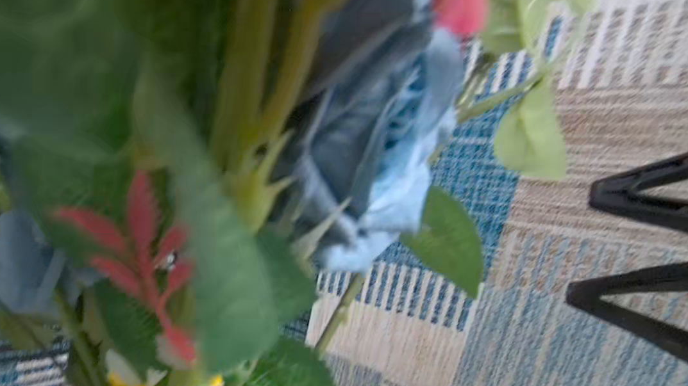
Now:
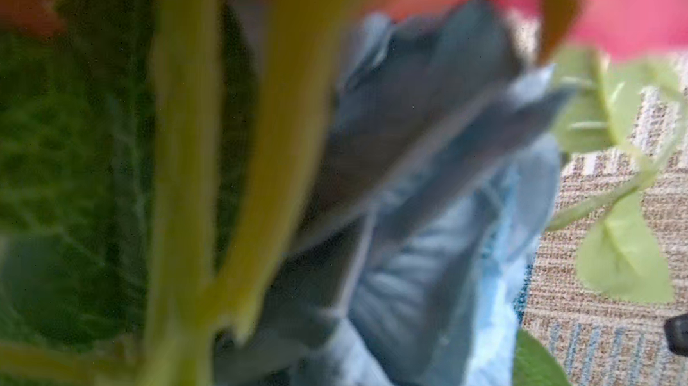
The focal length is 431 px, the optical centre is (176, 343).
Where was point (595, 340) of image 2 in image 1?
[562, 250]
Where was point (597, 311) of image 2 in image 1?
[569, 223]
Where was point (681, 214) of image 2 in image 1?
[658, 129]
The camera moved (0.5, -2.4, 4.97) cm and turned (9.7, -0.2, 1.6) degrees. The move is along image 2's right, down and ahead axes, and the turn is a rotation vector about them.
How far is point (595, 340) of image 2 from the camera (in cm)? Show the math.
Match in image 1: (562, 250)
Lens distortion: small
Without the rotation = (562, 250) rotated by (-9.7, 0.2, -1.6) degrees = (554, 314)
Shift in x = 554 - 595 = -41 px
Pixels from centre = 554 - 176 = 378 px
Depth = (focal length * move right - pixels from centre * move ahead) / shift = (431 * 0.5 - 378 * 4.97) / (-41) = (215.5 - 1878.66) / (-41) = -1663.16 / (-41) = 40.6 cm
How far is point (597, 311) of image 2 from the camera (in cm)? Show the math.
Match in image 1: (569, 223)
Lens distortion: small, but non-square pixels can throw off triangulation
Depth: about 41.1 cm
